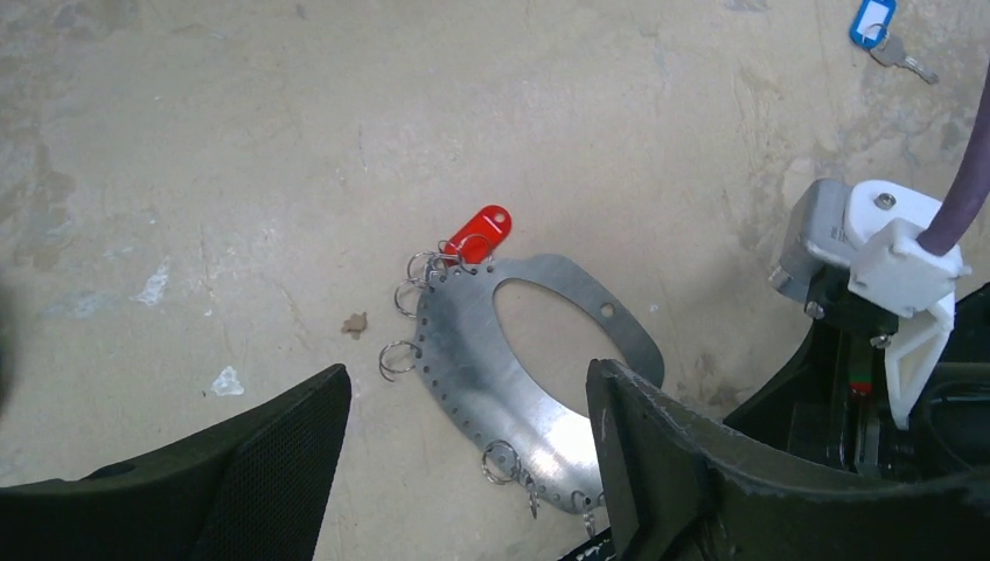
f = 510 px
Q: If the blue-tagged key @ (868,32) is tapped gently on its right side as the camera sees it, so it shifts a bit, are the red-tagged key @ (486,228) and the blue-tagged key @ (868,32) closer together or further apart afterwards?
A: closer together
Q: If the photo is rotated 90 degrees clockwise, which ends up farther left: the blue-tagged key @ (868,32) or the red-tagged key @ (486,228)?
A: the red-tagged key
Q: If the robot grabbed at the view's centre and missed the blue-tagged key @ (868,32), which way should the next attempt move, right or left?
A: right
Q: If this camera image were flipped horizontally once, which side of the silver key @ (889,53) would the red-tagged key @ (486,228) be on: left or right?
A: right
Q: If the gripper ignored the item closer to the image's top edge, which of the red-tagged key @ (486,228) or the silver key @ (889,53) would it pick?
A: the red-tagged key
Q: If the left and right halves of the photo were swapped, would the silver key @ (889,53) end up in the left half?
A: yes
